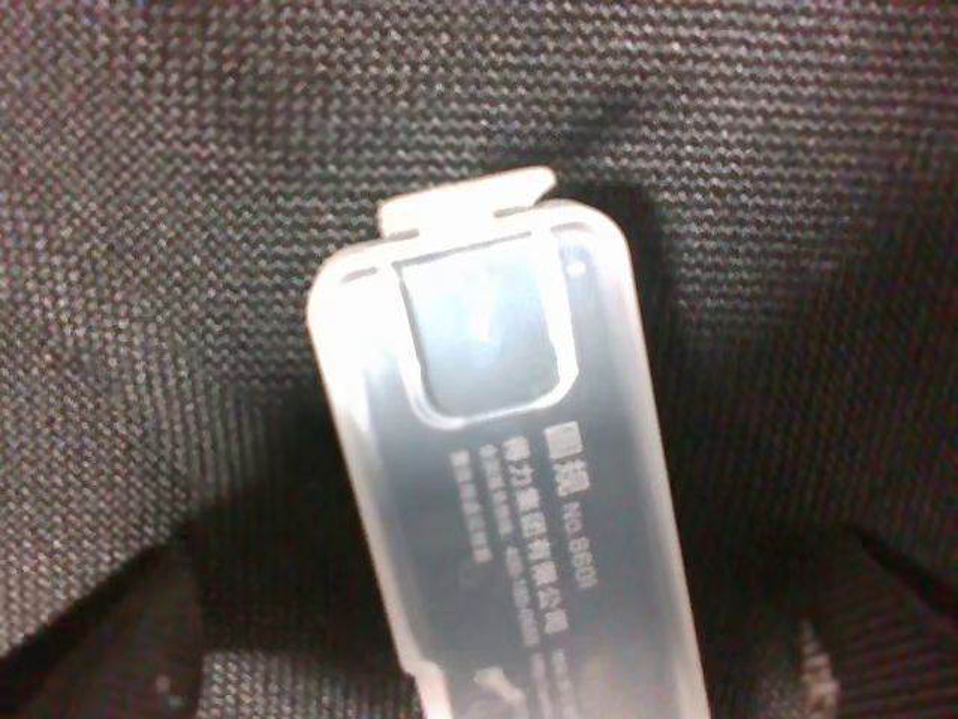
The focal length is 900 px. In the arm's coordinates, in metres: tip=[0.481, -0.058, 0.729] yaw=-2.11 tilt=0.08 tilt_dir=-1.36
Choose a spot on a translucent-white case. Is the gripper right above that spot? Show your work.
Translucent-white case: pixel (509, 496)
Going straight down, the gripper lands at: (513, 586)
Error right in the image ≈ -0.002 m
Error up in the image ≈ 0.025 m
Image right, in the arm's axes = (cos(yaw), sin(yaw)) = (cos(-2.11), sin(-2.11)) = (-0.513, -0.858)
Image up, in the arm's axes = (-sin(yaw), cos(yaw)) = (0.858, -0.513)
Move = error right × image right + error up × image up = -0.002 × (-0.513, -0.858) + 0.025 × (0.858, -0.513) = (0.022, -0.011) m
Target = tip + move = (0.481, -0.058) + (0.022, -0.011) = (0.503, -0.069) m
Distance to move = √(0.022² + (-0.011)²) = 0.025 m
Lined up (within 0.02 m)? 0.025 ≥ 0.02, so no
